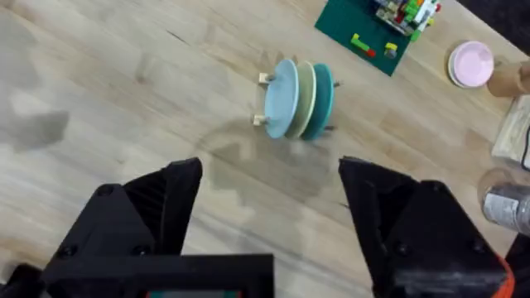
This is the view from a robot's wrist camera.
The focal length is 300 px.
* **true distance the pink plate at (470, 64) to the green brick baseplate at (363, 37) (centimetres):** 21
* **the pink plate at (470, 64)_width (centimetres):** 8
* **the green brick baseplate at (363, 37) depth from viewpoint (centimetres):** 51
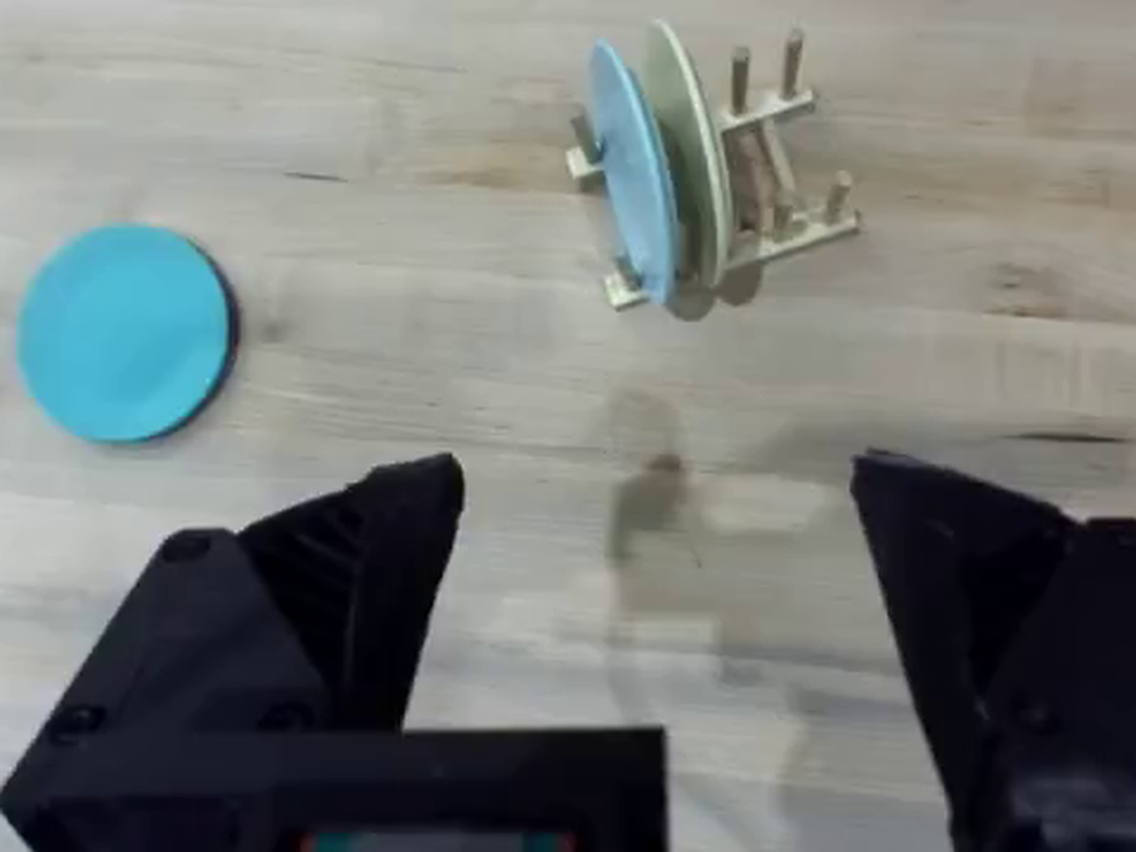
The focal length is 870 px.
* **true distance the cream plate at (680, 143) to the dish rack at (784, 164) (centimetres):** 11
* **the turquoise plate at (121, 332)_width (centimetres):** 12
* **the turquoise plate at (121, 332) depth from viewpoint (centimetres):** 46
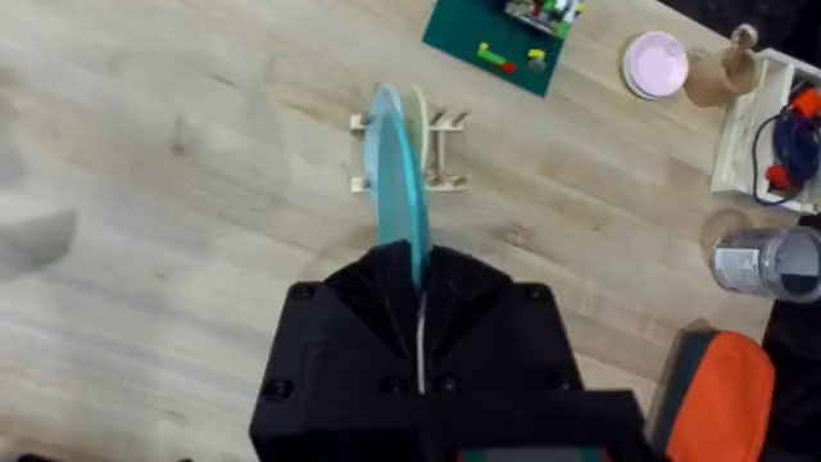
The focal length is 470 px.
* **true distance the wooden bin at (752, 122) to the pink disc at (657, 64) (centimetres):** 14
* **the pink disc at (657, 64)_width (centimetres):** 8
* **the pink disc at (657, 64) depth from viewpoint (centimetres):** 58
